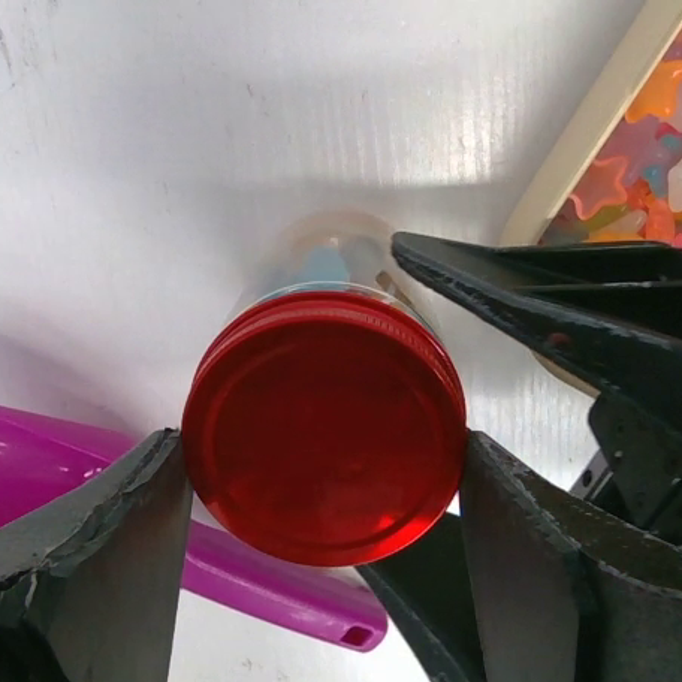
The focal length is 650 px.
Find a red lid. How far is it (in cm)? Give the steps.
Pixel: (323, 425)
Edge pixels: (183, 429), (465, 429)
Apparent size = 465 - 183 = 282 px
Real size ~ 6.0 cm
Depth = focal length * real size / apparent size = 650 * 6.0 / 282 = 13.8 cm
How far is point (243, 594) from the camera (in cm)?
26.9
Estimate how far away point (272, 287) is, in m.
0.253
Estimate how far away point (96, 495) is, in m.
0.101
